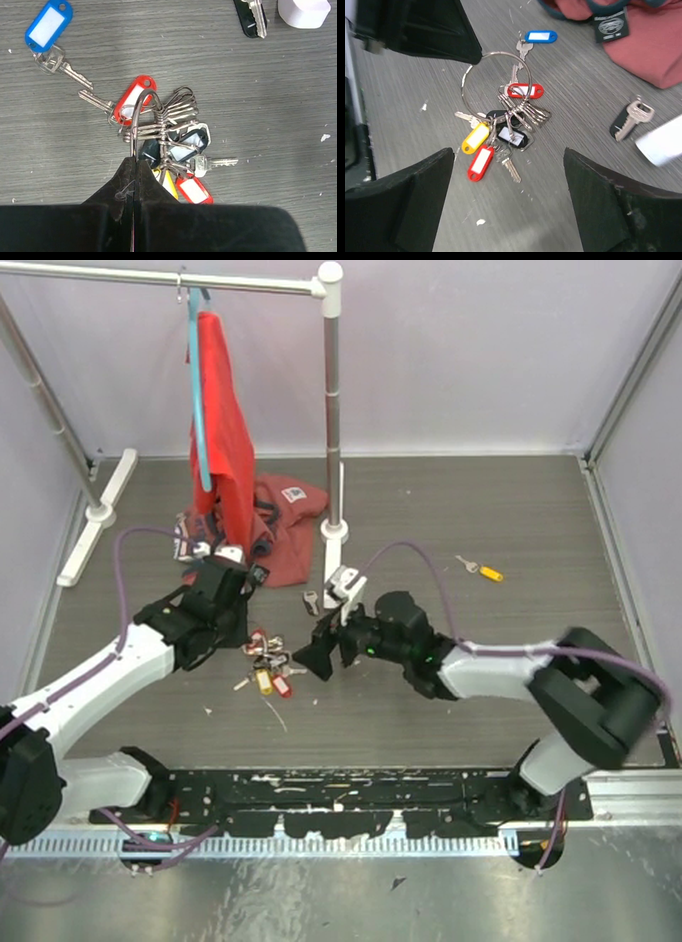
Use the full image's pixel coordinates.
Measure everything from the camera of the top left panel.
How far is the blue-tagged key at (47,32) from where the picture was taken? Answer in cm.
About 20.3 centimetres
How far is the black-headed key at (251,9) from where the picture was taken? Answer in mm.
About 213 millimetres
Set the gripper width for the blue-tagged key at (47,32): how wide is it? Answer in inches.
About 0.9 inches
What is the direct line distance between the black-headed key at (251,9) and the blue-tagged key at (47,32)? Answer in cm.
About 17.3 centimetres
